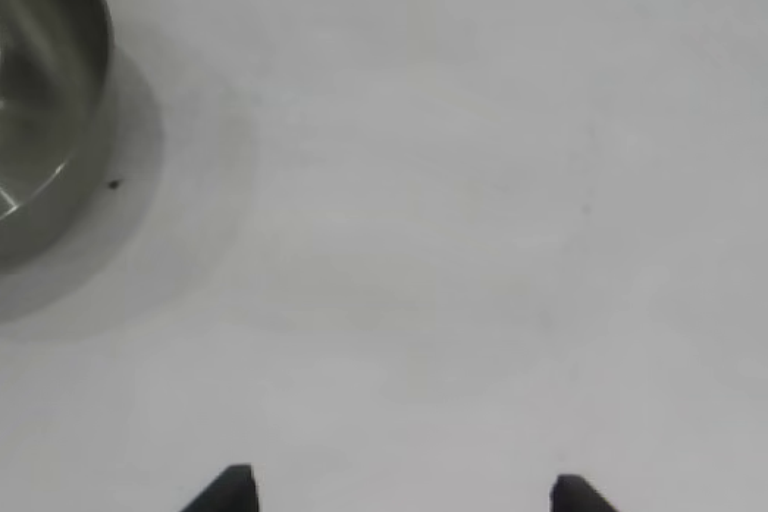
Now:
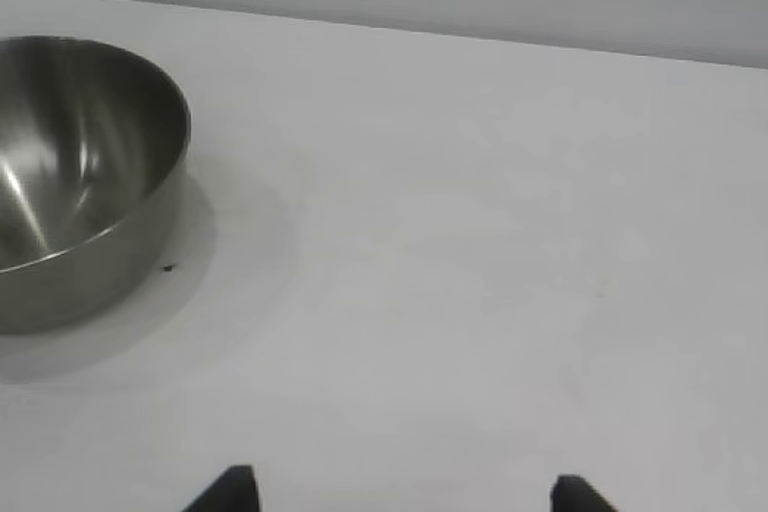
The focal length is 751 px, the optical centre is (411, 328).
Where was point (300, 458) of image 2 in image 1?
[265, 413]
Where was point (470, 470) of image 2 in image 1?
[433, 422]
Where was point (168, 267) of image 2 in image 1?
[113, 183]
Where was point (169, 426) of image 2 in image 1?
[132, 379]
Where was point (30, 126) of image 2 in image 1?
out of view
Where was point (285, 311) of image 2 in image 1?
[243, 238]
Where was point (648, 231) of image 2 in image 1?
[639, 123]
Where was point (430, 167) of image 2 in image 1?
[401, 36]
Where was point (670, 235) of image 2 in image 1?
[663, 129]
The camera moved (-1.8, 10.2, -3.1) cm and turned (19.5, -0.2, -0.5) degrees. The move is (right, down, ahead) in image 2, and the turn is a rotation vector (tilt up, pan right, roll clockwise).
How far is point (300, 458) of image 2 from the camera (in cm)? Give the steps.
In image 1: (265, 413)
Lens distortion: small
Corrected for the turn = (265, 413) rotated by (-19.5, 0.2, 0.5) degrees = (251, 692)
Shift in y = 692 - 458 = 234 px
Pixels from centre = 692 - 328 = 364 px
Depth = (focal length · move down - pixels from centre · move ahead) / shift = (751 · 10.2 - 364 · (-3.1)) / 234 = (7660.2 - (-1128.4)) / 234 = 8788.6 / 234 = 37.6 cm
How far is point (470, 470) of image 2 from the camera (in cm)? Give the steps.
In image 1: (433, 422)
Lens distortion: small
Corrected for the turn = (433, 422) rotated by (-19.5, 0.2, 0.5) degrees = (436, 705)
Shift in y = 705 - 470 = 235 px
Pixels from centre = 705 - 328 = 377 px
Depth = (focal length · move down - pixels from centre · move ahead) / shift = (751 · 10.2 - 377 · (-3.1)) / 235 = (7660.2 - (-1168.7)) / 235 = 8828.9 / 235 = 37.6 cm
